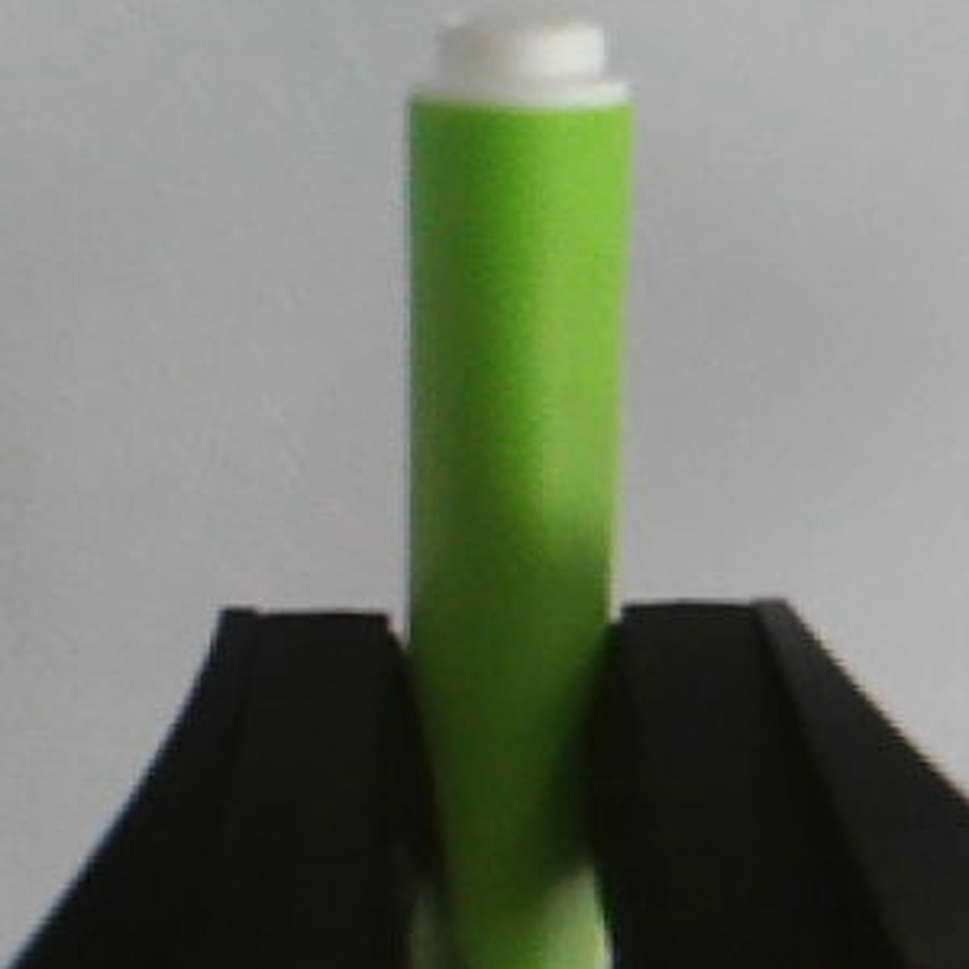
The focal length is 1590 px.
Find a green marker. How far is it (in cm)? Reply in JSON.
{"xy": [524, 127], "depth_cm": 9.2}
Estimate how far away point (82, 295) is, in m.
0.211
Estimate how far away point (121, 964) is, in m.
0.078
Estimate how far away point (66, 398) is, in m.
0.210
